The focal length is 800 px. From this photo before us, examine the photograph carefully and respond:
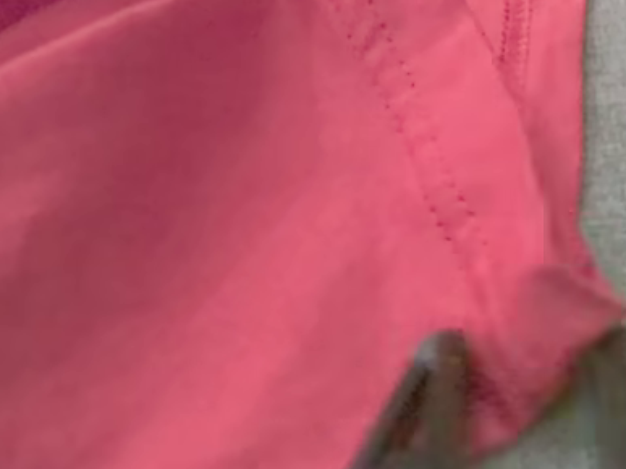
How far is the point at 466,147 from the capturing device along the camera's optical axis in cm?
11.4

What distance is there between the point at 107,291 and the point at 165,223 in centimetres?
1.2

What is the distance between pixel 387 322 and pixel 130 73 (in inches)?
2.03

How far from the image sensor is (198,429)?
0.107m

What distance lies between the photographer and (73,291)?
119 millimetres

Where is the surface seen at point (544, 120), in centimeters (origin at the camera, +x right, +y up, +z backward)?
(3.7, 1.9, -12.7)

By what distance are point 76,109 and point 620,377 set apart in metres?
0.083

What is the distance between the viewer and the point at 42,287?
11.8 centimetres

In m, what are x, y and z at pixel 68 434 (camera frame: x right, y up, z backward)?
(-0.031, -0.026, -0.113)

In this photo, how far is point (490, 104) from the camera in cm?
11.6

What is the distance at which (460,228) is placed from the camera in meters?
0.108

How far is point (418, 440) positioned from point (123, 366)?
49 mm

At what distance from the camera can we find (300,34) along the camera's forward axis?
133 mm

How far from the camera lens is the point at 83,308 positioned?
0.388 ft

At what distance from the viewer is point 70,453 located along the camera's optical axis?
0.368 feet

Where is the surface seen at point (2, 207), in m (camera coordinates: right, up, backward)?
(-0.040, 0.003, -0.119)

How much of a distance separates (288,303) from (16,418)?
0.038m
